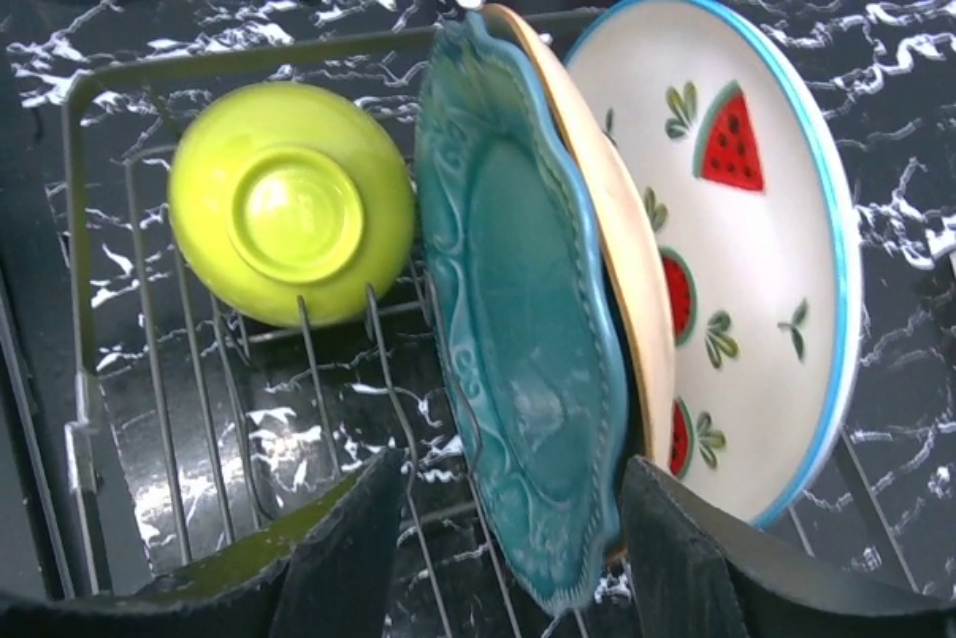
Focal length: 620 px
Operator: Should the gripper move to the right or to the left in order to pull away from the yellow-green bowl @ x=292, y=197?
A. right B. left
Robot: A. right
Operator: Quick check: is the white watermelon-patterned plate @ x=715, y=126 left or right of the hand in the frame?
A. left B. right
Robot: B. right
